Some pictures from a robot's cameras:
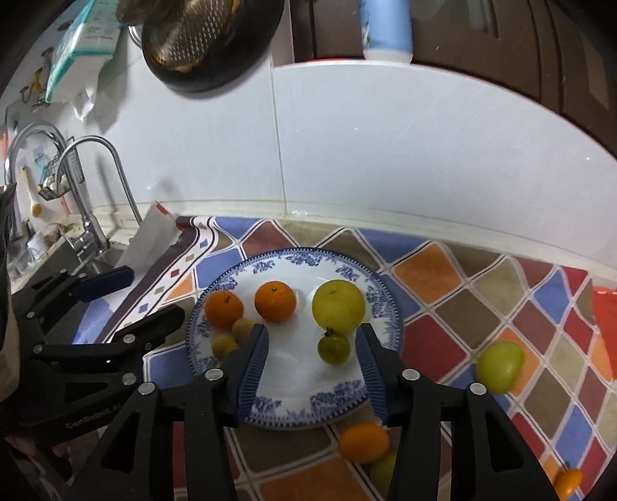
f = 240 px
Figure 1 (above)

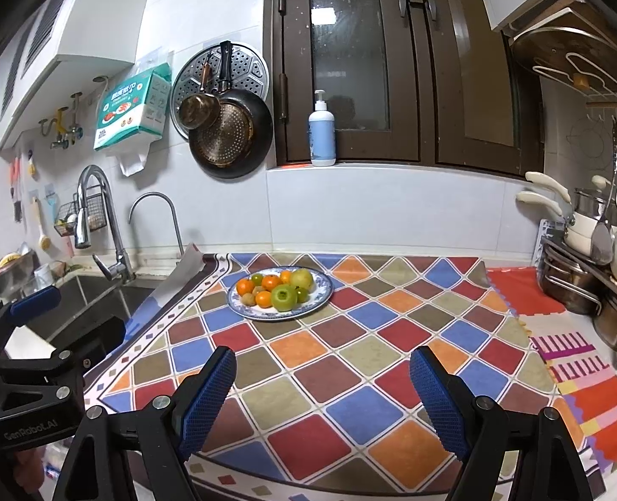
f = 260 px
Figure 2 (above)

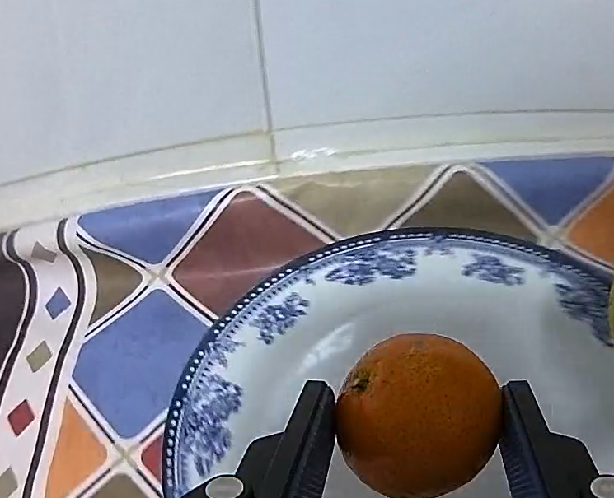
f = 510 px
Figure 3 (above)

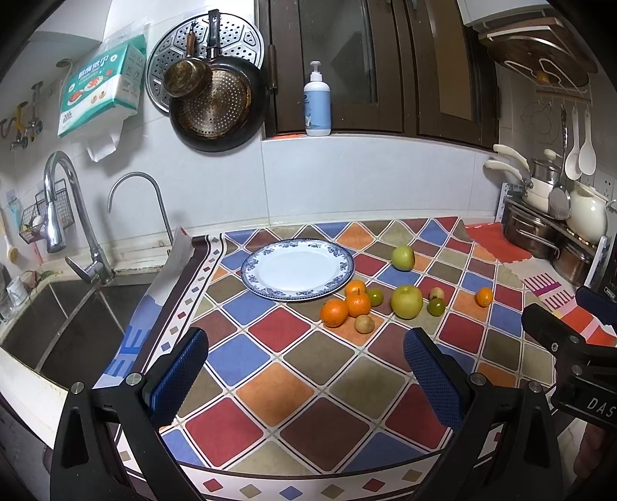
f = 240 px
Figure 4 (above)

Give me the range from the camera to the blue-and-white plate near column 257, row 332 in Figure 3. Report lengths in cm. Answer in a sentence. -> In camera coordinates, the blue-and-white plate near column 257, row 332 in Figure 3 has a depth of 22.3 cm.
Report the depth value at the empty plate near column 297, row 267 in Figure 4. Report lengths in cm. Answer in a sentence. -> The distance from the camera to the empty plate near column 297, row 267 in Figure 4 is 46.5 cm.
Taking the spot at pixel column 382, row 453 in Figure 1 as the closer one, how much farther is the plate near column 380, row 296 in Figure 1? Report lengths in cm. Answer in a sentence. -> Along the viewing axis, the plate near column 380, row 296 in Figure 1 lies beyond the spot at pixel column 382, row 453 in Figure 1 by 12.3 cm.
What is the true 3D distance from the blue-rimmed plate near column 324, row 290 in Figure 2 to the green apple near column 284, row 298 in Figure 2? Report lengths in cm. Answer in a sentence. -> The actual distance between the blue-rimmed plate near column 324, row 290 in Figure 2 and the green apple near column 284, row 298 in Figure 2 is close to 9.9 cm.
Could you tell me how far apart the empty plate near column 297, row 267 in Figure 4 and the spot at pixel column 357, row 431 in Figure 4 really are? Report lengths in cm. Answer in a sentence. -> In the real scene, the empty plate near column 297, row 267 in Figure 4 and the spot at pixel column 357, row 431 in Figure 4 are separated by 32.4 cm, point to point.
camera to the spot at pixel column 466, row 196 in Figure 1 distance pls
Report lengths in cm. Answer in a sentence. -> The image puts the spot at pixel column 466, row 196 in Figure 1 at a depth of 23.7 cm.
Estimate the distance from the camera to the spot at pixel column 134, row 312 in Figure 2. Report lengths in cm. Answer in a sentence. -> The estimated depth of the spot at pixel column 134, row 312 in Figure 2 from the camera is 54.1 cm.
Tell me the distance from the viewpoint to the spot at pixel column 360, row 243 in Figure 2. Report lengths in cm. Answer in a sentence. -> From where the picture was taken, the spot at pixel column 360, row 243 in Figure 2 is about 62.6 cm away.
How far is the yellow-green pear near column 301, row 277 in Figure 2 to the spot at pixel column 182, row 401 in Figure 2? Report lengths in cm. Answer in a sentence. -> A straight line from the yellow-green pear near column 301, row 277 in Figure 2 to the spot at pixel column 182, row 401 in Figure 2 would be 44.7 cm long.
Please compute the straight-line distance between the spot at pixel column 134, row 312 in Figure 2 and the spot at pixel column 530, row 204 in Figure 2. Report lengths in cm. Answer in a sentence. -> The distance separating the spot at pixel column 134, row 312 in Figure 2 and the spot at pixel column 530, row 204 in Figure 2 is roughly 104.9 cm.
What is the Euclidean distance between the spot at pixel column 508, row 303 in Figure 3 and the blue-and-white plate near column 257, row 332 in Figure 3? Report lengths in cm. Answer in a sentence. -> The distance of the spot at pixel column 508, row 303 in Figure 3 from the blue-and-white plate near column 257, row 332 in Figure 3 is about 11.6 cm.
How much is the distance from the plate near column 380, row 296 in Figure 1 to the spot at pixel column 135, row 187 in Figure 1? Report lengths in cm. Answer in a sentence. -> distance from the plate near column 380, row 296 in Figure 1 to the spot at pixel column 135, row 187 in Figure 1 is roughly 51.1 cm
